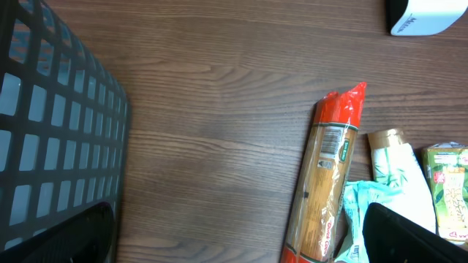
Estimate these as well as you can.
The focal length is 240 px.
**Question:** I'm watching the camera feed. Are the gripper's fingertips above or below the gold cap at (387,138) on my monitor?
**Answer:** below

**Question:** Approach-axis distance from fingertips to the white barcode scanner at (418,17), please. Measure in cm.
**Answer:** about 32.8 centimeters

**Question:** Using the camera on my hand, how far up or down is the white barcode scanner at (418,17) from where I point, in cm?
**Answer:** 7.1 centimeters up

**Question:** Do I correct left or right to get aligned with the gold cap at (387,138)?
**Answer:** right

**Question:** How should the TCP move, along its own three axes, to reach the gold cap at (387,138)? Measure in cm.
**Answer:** 22.3 centimeters right, 8.8 centimeters down, 23.6 centimeters forward

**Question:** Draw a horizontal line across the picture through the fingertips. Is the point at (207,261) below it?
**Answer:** yes

